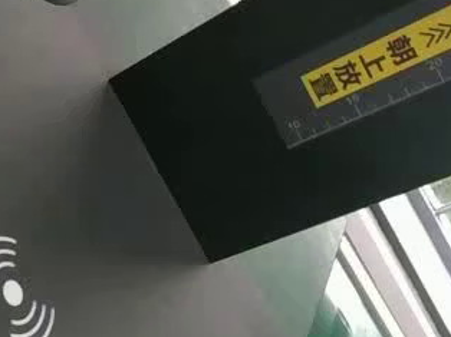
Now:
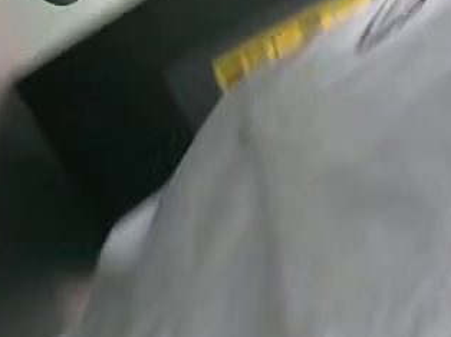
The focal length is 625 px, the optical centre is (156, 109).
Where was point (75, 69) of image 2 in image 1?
[170, 79]
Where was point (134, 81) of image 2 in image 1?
[225, 91]
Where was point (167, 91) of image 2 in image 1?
[256, 101]
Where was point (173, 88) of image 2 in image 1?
[262, 99]
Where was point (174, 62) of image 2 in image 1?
[264, 75]
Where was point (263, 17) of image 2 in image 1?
[350, 37]
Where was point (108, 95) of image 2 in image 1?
[200, 103]
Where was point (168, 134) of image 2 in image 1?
[256, 141]
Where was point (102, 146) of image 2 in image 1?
[193, 150]
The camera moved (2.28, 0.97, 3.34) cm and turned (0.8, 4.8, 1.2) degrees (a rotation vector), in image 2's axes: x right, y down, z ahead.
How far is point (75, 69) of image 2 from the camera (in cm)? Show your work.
Match in image 1: (170, 79)
Lens distortion: small
With the camera's turn undone = (170, 79) rotated by (-0.8, -4.8, -1.2) degrees = (117, 88)
Disparity in x = 117 - 75 = 42 px
Pixels from centre = 117 - 156 = -39 px
Depth = (focal length · move right - pixels from centre · move ahead) / disparity = (625 · 2.28 - (-39) · 3.34) / 42 = (1425 - (-130.26)) / 42 = 1555.26 / 42 = 37.0 cm
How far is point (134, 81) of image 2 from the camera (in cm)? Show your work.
Match in image 1: (225, 91)
Lens distortion: small
With the camera's turn undone = (225, 91) rotated by (-0.8, -4.8, -1.2) degrees = (172, 99)
Disparity in x = 172 - 134 = 38 px
Pixels from centre = 172 - 156 = 16 px
Depth = (focal length · move right - pixels from centre · move ahead) / disparity = (625 · 2.28 - 16 · 3.34) / 38 = (1425 - 53.44) / 38 = 1371.56 / 38 = 36.1 cm
